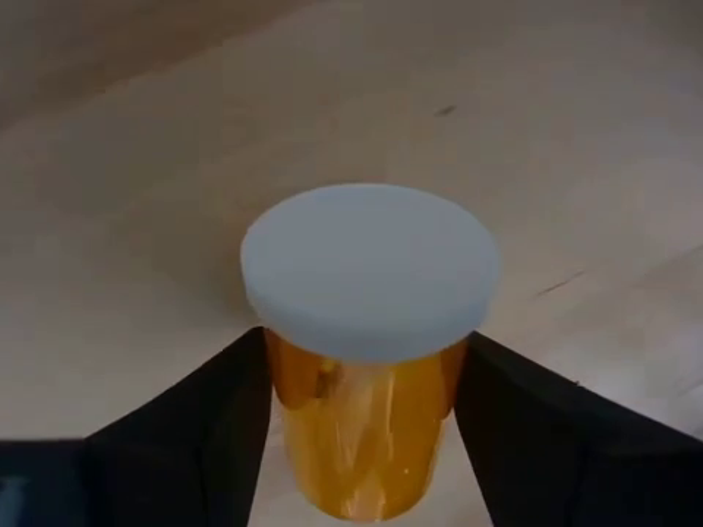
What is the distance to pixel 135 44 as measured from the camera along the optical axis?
7.6cm

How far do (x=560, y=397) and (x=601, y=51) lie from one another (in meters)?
0.083

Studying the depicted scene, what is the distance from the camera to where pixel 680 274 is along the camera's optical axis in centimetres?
17.4

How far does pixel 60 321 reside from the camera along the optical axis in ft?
0.311

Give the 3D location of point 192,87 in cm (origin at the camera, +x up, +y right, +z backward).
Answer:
(3.1, -2.8, -8.2)

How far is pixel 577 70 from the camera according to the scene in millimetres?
112

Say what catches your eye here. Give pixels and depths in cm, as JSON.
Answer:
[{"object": "white cap", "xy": [369, 270], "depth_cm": 7.6}, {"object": "orange medicine bottle", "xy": [363, 417], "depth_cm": 7.6}]

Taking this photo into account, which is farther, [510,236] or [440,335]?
[510,236]

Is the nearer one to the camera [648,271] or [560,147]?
[560,147]

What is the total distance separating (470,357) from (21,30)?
3.67 inches

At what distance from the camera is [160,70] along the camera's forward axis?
0.079 m

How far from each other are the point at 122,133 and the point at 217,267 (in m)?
0.034

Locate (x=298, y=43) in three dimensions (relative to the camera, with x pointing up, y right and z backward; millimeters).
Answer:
(40, -10, -86)

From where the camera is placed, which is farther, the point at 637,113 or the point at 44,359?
the point at 637,113

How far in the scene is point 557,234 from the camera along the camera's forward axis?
0.139 metres

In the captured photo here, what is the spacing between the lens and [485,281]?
0.079 m

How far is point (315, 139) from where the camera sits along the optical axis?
96mm
